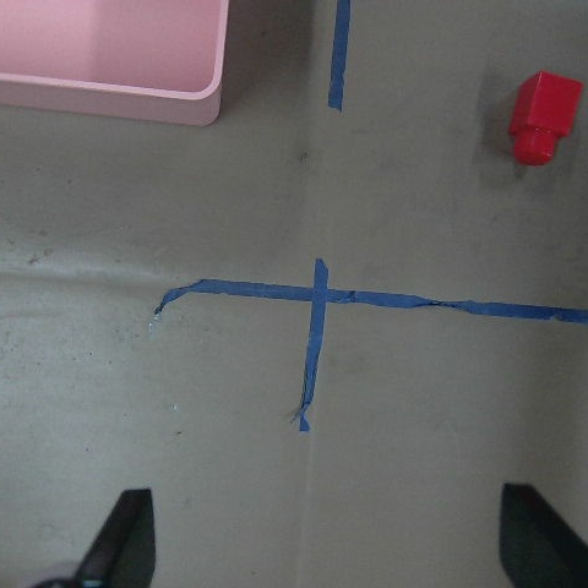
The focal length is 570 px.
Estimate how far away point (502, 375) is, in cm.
42.7
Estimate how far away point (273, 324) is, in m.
0.418
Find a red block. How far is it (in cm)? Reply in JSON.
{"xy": [544, 110], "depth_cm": 38.2}
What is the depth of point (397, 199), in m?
0.416
